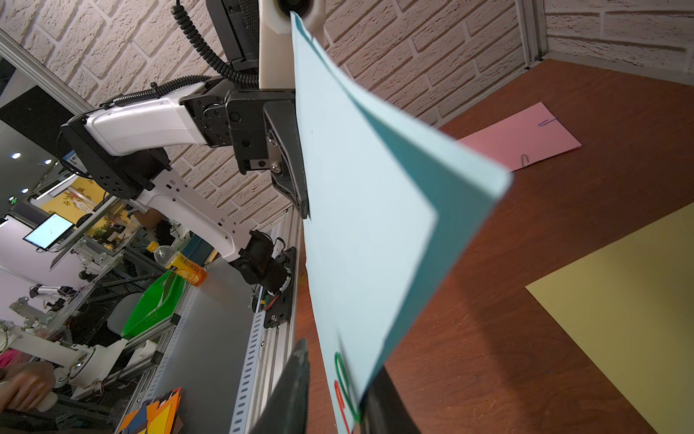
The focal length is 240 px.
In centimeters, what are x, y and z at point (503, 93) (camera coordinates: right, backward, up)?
(38.1, -54.7, 25.0)

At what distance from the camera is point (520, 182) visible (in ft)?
1.29

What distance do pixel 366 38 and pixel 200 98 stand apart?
47.7cm

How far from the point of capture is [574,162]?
0.36 metres

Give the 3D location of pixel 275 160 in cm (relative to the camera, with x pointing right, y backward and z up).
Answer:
(-4.7, -19.6, 3.9)

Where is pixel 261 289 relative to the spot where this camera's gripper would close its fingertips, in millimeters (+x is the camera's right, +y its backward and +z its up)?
(-186, -518, -129)

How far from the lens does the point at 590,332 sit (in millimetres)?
245

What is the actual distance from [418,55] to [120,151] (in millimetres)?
637

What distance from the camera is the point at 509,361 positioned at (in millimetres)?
268

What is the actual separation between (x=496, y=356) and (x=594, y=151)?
31.6 cm

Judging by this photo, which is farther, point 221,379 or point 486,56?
point 486,56

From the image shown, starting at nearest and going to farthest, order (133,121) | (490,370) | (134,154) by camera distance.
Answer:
(490,370)
(133,121)
(134,154)

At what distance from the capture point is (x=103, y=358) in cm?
79.1

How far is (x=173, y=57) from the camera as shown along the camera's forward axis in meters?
0.59

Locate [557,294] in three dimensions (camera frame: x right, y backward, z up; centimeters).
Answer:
(25.5, -27.8, -8.7)

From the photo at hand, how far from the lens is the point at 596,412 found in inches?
8.42

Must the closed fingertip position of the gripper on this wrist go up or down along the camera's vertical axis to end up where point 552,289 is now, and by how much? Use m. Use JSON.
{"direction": "down", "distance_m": 0.032}

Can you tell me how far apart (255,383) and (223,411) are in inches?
3.23

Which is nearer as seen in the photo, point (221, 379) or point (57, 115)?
point (221, 379)

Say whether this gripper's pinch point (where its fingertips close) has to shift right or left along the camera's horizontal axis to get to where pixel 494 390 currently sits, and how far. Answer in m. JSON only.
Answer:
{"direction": "right", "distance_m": 0.170}

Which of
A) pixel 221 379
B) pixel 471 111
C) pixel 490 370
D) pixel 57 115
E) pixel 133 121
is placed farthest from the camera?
pixel 57 115

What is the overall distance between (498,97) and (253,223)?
788mm

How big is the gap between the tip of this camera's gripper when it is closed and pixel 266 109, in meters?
0.16

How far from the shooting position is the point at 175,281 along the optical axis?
118.0cm

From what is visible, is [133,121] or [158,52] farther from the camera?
[158,52]

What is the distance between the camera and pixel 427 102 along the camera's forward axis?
66.5cm

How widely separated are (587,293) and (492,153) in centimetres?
27.4
